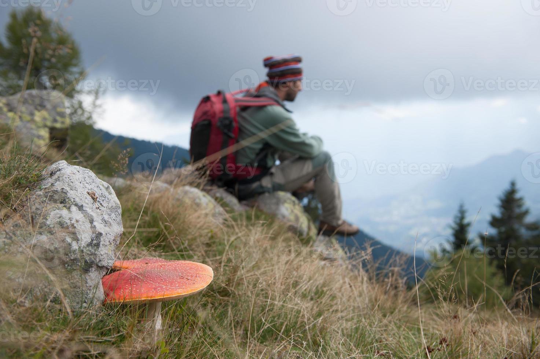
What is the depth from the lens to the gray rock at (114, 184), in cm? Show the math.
Edges: (103, 180), (128, 181)
Physical size across the view: about 25.6 cm
Size in the image = sqrt((128 - 103)^2 + (181 - 180)^2) = 25 px
Focal length: about 360 px
Distance = focal length * physical size / size in the image = 360 * 25.6 / 25 = 368.6 cm
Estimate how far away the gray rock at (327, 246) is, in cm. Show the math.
Edges: (313, 248), (345, 254)
Physical size across the view: about 33.1 cm
Size in the image = sqrt((345 - 313)^2 + (254 - 248)^2) = 33 px
Distance = focal length * physical size / size in the image = 360 * 33.1 / 33 = 361.1 cm
